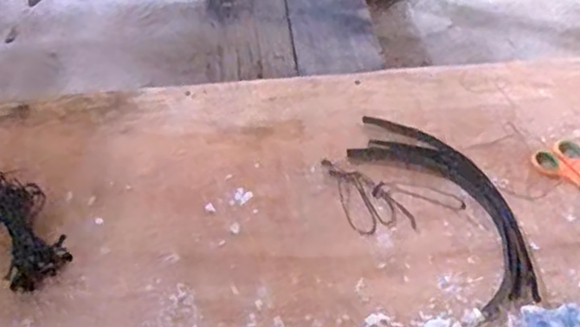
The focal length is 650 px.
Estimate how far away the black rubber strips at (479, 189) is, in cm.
74.0
